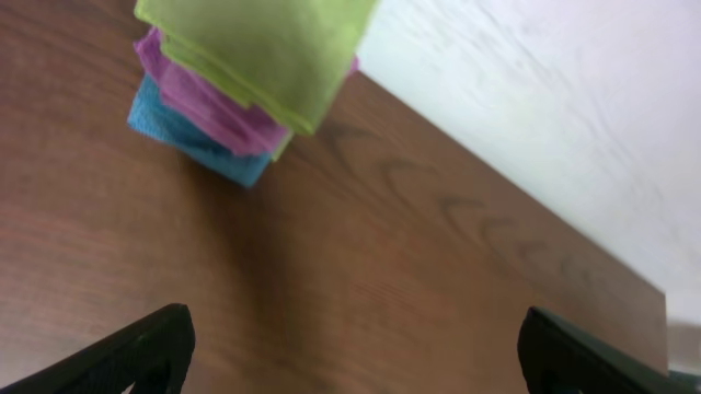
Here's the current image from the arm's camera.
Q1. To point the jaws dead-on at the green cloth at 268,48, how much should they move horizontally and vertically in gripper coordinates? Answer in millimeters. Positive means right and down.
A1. [-51, -59]

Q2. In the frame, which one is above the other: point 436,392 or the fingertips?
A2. the fingertips

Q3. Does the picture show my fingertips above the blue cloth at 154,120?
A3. no

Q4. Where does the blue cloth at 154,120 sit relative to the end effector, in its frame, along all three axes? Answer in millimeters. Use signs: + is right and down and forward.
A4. [-159, -2, 211]

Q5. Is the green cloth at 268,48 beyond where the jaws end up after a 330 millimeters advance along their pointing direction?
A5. no

